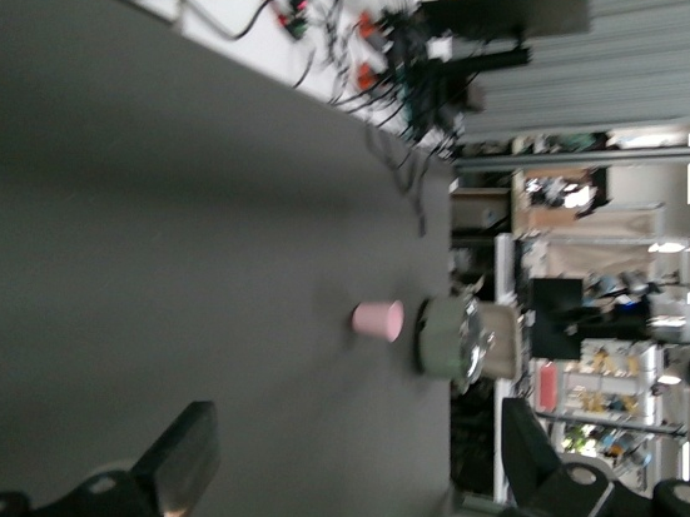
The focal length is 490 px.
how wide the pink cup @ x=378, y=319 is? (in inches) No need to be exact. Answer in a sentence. The breadth of the pink cup @ x=378, y=319 is about 3 in.
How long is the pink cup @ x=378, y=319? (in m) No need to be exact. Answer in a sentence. Lengthwise, the pink cup @ x=378, y=319 comes in at around 0.10 m.
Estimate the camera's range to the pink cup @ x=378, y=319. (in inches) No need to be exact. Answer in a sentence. The pink cup @ x=378, y=319 sits 39 in from the camera.
